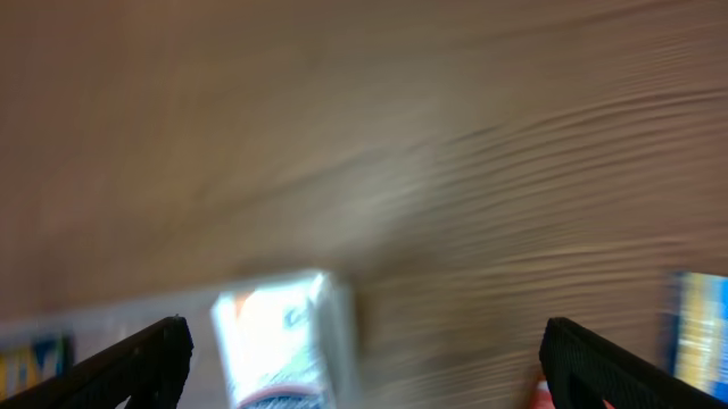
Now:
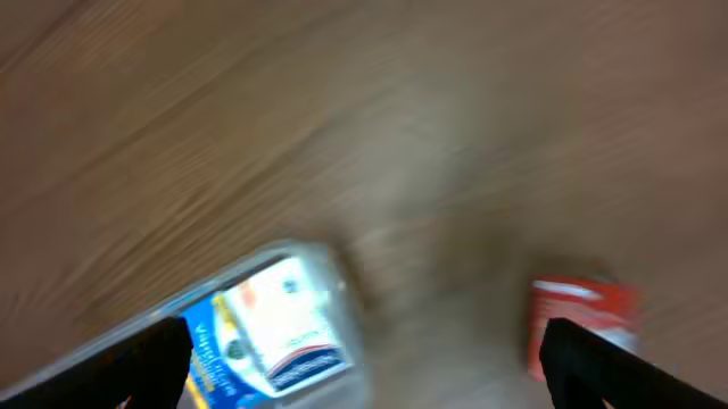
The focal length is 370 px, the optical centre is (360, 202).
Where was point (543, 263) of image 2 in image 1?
hidden
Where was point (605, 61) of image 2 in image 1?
[705, 176]
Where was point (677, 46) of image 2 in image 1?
out of view
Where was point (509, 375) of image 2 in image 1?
out of view
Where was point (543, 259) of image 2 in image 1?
hidden
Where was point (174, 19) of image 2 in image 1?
out of view
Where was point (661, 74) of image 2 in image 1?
out of view
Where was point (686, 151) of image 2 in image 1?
out of view
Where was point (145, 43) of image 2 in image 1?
out of view
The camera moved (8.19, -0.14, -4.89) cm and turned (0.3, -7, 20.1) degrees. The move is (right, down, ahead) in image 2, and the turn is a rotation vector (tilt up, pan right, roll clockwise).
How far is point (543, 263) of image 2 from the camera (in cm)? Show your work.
Match in image 1: hidden, so can't triangulate
Estimated depth ≈ 32.7 cm
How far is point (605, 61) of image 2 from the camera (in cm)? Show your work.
Match in image 1: (705, 176)
Lens distortion: small
Corrected for the turn = (705, 176) rotated by (-0.3, 7, -20.1) degrees = (764, 34)
Parallax in x = 764 − 605 = 159 px
Pixels from centre = 764 − 360 = 404 px
Depth = (focal length × move right − pixels from centre × move ahead) ÷ parallax = (370 × 8.19 − 404 × (-4.89)) ÷ 159 = (3030.3 − (-1975.56)) ÷ 159 = 5005.86 ÷ 159 = 31.5 cm
